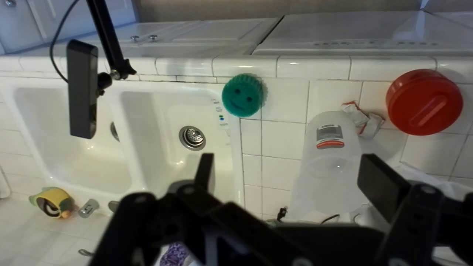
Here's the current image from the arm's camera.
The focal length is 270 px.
Where is the drain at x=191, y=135 located with respect to the camera? Answer as x, y, z in cm, with axes x right, y down, z forward.
[-18.1, 0.8, 106.3]
Camera-frame coordinates of the green smiling scrubber (x right, y down, z forward), in cm?
[1.1, -9.3, 63.3]
Give the 3D coordinates of the white bottle relative to the camera origin, in cm, with the axis convention x right, y down, z forward.
[18.4, 12.3, 55.4]
